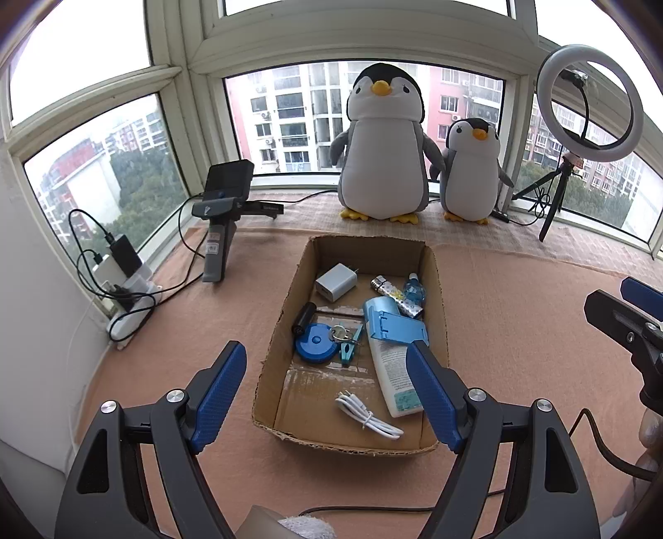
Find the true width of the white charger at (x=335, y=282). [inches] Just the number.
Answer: 2.1
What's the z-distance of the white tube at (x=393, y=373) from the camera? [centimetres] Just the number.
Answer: 23.8
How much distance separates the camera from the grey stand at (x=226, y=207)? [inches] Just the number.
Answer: 14.5
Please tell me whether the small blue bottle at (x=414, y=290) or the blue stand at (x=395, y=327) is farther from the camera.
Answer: small blue bottle
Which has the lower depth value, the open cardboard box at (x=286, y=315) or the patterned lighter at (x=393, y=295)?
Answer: open cardboard box
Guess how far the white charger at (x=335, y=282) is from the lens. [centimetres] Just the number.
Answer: 33.5
